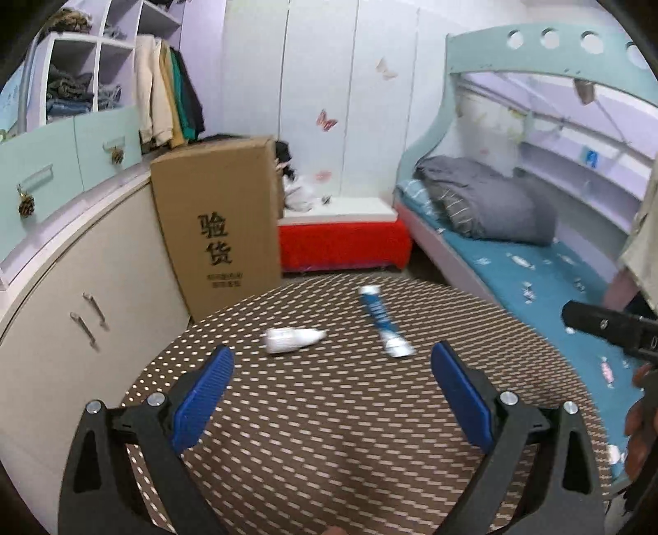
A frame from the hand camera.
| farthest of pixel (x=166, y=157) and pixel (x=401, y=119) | Pixel (x=401, y=119). |
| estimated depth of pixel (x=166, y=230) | 0.793 meters. |
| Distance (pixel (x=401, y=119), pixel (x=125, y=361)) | 1.796 meters. |
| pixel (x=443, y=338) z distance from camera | 0.270 meters. |
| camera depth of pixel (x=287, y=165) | 1.304 meters. |
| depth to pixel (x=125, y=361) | 0.518 meters. |
